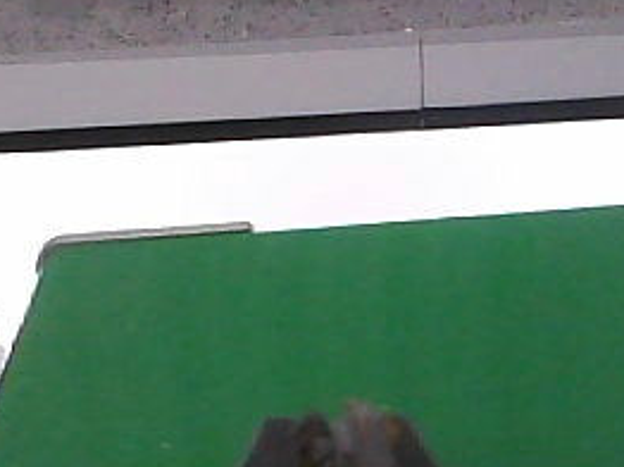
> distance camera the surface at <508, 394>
approx. 33.7 cm
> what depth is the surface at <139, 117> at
approx. 63.6 cm
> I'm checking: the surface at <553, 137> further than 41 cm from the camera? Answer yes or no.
yes
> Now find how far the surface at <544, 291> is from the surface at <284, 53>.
approx. 27.1 cm
